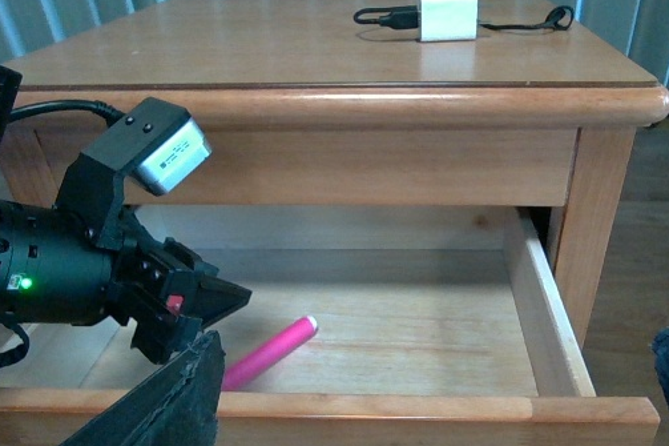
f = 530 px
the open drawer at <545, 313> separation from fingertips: 27.6 centimeters
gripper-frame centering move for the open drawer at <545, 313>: right 9.7 centimeters, then down 16.0 centimeters
